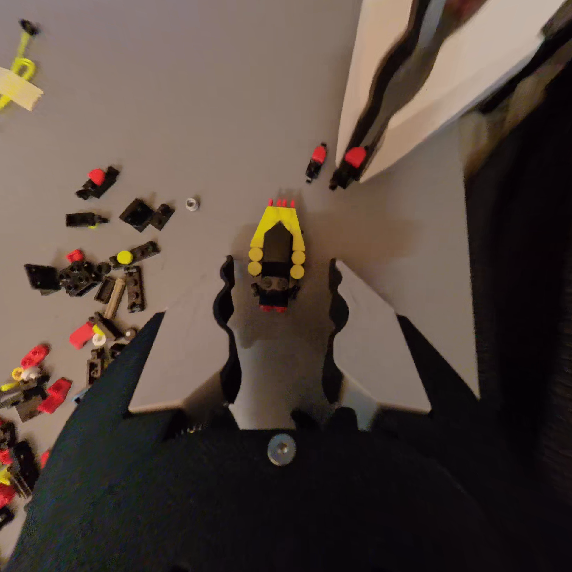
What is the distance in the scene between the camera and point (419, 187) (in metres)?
0.158

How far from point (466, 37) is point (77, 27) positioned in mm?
236

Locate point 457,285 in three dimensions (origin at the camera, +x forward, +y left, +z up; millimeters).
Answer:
(154, -110, 0)

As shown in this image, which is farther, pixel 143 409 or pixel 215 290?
pixel 215 290

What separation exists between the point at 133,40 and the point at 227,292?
0.194 meters

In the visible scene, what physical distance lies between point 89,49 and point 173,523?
0.259 meters

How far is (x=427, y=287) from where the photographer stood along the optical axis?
15.4 centimetres

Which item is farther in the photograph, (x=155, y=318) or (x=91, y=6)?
(x=91, y=6)

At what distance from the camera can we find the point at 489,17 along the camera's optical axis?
0.243ft

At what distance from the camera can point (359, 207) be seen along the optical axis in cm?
15.7

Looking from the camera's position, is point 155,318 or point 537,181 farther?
point 537,181

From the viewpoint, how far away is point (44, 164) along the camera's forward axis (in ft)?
0.511

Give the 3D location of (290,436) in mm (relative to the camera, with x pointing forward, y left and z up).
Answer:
(53, -1, -33)

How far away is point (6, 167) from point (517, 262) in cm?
32.6

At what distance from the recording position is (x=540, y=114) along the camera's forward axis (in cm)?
16.0

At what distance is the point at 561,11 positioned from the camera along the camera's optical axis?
6.7cm

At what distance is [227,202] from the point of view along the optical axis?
156 mm
